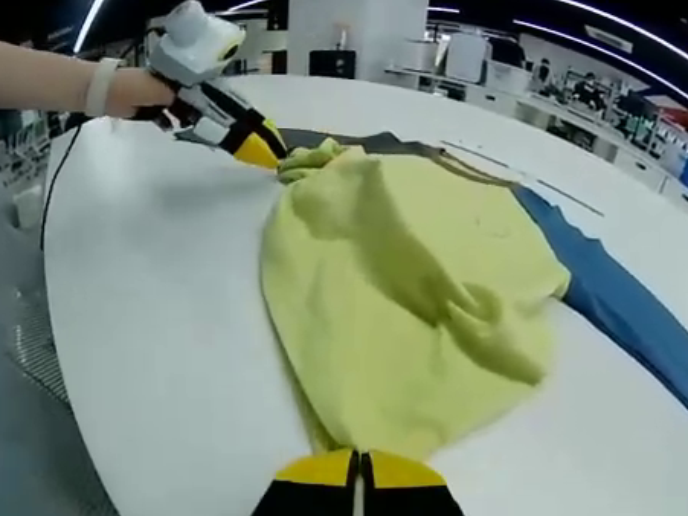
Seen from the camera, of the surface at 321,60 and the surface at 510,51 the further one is the surface at 510,51.
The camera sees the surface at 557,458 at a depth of 11.1 cm.
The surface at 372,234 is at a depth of 20.6 cm.
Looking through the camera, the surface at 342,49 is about 240.4 cm away.
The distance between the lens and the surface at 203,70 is 23.8 cm.
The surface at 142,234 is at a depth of 25.4 cm.
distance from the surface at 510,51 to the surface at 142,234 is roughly 462.7 cm
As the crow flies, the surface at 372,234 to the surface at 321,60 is 284.0 cm.
